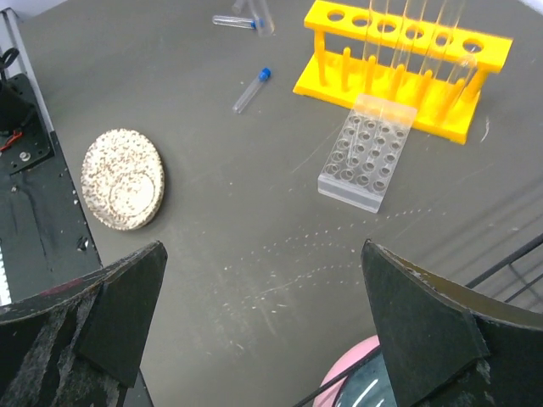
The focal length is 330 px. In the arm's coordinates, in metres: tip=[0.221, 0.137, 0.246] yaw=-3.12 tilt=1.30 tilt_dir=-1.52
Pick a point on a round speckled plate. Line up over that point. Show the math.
Round speckled plate: pixel (123, 173)
Where the gripper would land: (288, 314)
Gap right in the picture: about -0.224 m
Gap up in the picture: about 0.190 m
Picture right, in the arm's axes = (cos(yaw), sin(yaw)) = (cos(-3.12), sin(-3.12)) = (-1.000, -0.022)
Picture up, in the arm's axes = (-sin(yaw), cos(yaw)) = (0.022, -1.000)
Move = gap right * picture right + gap up * picture up = -0.224 * (-1.000, -0.022) + 0.190 * (0.022, -1.000) = (0.228, -0.185) m
Goal = tip + move = (0.221, 0.137) + (0.228, -0.185) = (0.449, -0.048) m
Distance to move = sqrt(0.228^2 + (-0.185)^2) = 0.294 m
Already lined up (within 0.02 m)? 0.294 >= 0.02, so no
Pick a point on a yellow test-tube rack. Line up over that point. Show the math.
Yellow test-tube rack: pixel (334, 78)
Where the gripper would land: (288, 314)
Gap right in the picture: about 0.073 m
Gap up in the picture: about 0.311 m
Picture right, in the arm's axes = (cos(yaw), sin(yaw)) = (cos(-3.12), sin(-3.12)) = (-1.000, -0.022)
Picture up, in the arm's axes = (-sin(yaw), cos(yaw)) = (0.022, -1.000)
Move = gap right * picture right + gap up * picture up = 0.073 * (-1.000, -0.022) + 0.311 * (0.022, -1.000) = (-0.066, -0.313) m
Goal = tip + move = (0.221, 0.137) + (-0.066, -0.313) = (0.155, -0.176) m
Distance to move = sqrt((-0.066)^2 + (-0.313)^2) = 0.320 m
Already lined up (within 0.02 m)? 0.320 >= 0.02, so no
